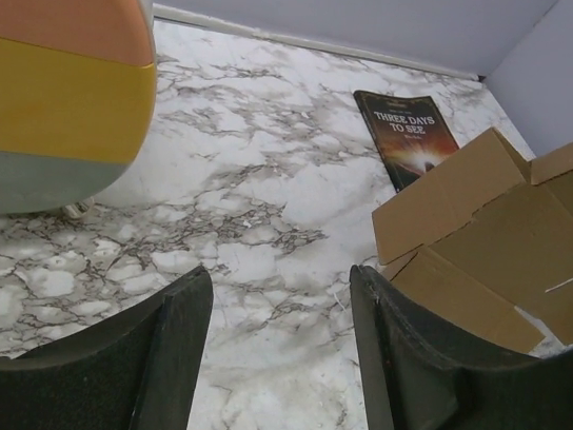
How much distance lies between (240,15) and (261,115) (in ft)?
0.646

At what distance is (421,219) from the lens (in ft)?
0.808

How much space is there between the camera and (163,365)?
0.313ft

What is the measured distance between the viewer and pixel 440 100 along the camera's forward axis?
73.9 centimetres

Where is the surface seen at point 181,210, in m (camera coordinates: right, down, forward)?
(-0.098, -0.004, 0.392)

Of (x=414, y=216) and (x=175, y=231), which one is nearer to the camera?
(x=414, y=216)

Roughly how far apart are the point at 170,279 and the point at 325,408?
170 mm

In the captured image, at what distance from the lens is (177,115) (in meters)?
0.456

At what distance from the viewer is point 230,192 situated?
427 mm

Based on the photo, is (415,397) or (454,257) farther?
(454,257)

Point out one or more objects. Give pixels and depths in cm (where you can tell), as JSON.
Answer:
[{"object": "box", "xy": [508, 251]}, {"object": "dark paperback book", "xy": [408, 135], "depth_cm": 60.6}]

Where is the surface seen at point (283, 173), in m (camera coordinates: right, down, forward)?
(-0.003, -0.047, 0.473)

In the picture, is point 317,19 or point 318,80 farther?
point 317,19

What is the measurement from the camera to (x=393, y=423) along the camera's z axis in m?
0.086

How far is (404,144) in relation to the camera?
0.591 metres

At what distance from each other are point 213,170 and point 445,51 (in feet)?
1.969

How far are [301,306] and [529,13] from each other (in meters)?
0.768

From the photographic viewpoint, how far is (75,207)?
331mm
